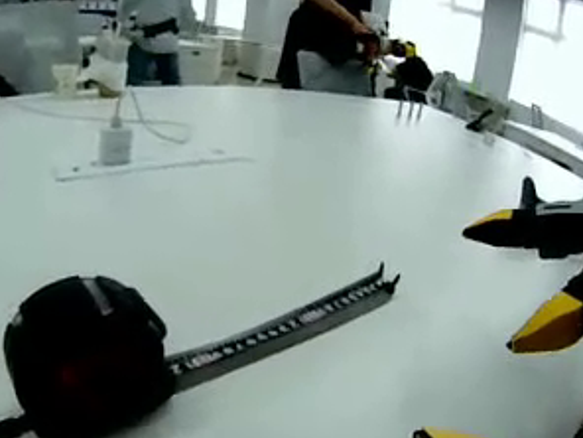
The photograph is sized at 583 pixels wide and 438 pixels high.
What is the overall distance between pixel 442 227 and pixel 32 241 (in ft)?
1.78

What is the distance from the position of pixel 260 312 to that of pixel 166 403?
0.403 feet

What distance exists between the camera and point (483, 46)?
500.6cm

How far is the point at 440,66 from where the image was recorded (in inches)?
222.91

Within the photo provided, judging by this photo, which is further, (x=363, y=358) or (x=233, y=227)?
(x=233, y=227)

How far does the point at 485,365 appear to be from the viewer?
0.34 meters

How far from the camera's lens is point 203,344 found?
0.29 meters

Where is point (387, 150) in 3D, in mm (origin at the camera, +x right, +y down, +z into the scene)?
(230, -159, 962)

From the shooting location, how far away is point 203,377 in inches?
10.07

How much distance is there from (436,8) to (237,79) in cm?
326.1

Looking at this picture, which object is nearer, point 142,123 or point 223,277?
point 223,277

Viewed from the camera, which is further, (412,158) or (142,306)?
(412,158)

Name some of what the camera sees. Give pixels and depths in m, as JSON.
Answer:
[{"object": "tape measure", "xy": [87, 358], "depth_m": 0.166}]

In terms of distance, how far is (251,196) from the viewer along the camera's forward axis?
55.2cm

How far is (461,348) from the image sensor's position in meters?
0.35

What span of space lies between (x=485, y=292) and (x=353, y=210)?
0.22 m

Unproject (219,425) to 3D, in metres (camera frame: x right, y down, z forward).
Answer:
(-0.040, 0.127, 0.232)

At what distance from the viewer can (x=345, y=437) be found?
9.60 inches
